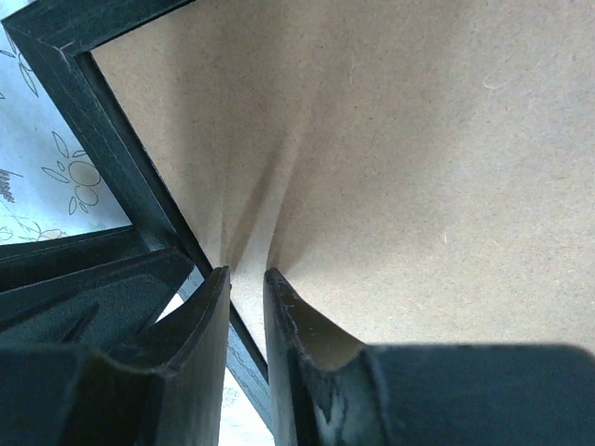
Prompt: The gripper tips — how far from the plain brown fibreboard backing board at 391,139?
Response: The distance from the fingertips to the plain brown fibreboard backing board at 391,139 is 2.7 inches.

